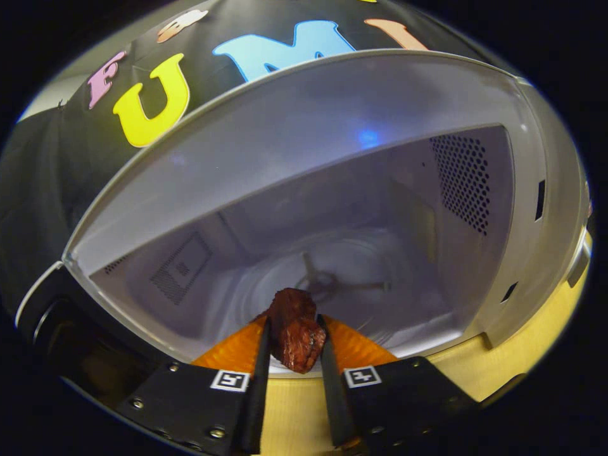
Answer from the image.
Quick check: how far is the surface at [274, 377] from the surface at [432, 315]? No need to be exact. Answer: 170 millimeters
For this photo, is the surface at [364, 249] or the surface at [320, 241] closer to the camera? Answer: the surface at [364, 249]
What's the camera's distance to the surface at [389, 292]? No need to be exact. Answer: 186 millimeters
